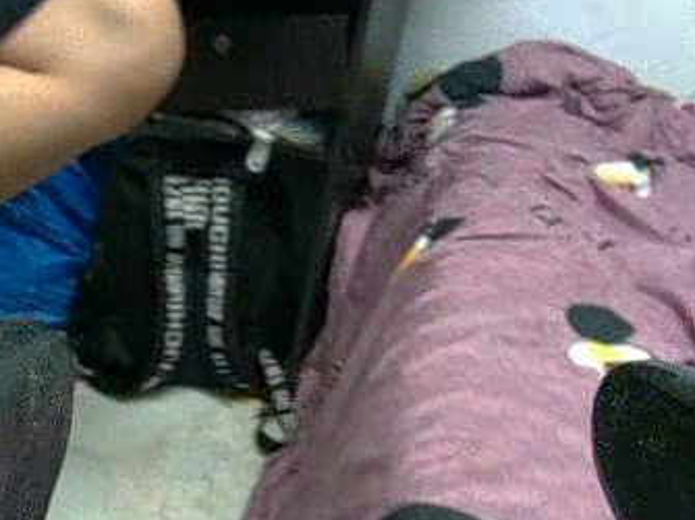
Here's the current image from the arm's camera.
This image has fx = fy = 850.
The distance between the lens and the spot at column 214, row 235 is 111.7 cm.
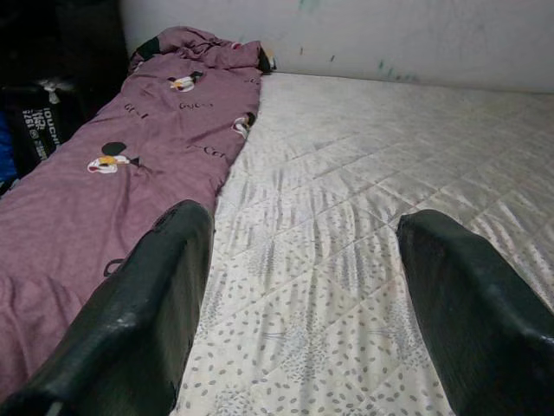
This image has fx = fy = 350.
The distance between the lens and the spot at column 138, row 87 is 108.1 cm.
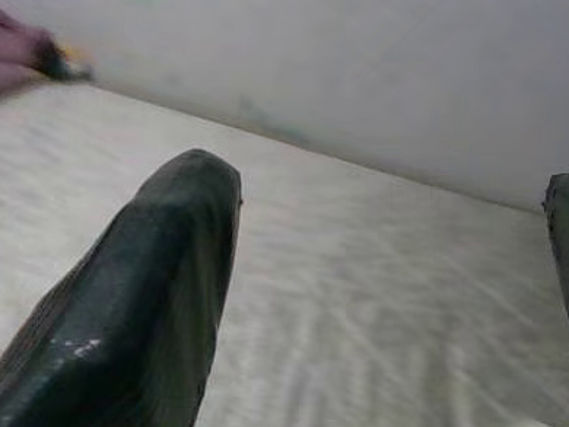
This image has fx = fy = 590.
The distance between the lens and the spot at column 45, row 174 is 104.5 cm.
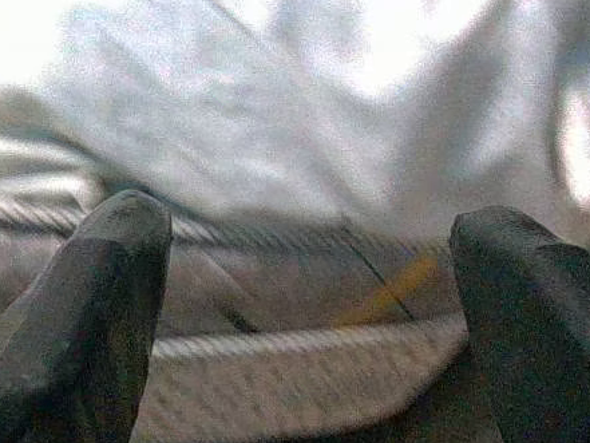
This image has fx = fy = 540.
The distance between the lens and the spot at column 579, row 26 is 25.4 cm.
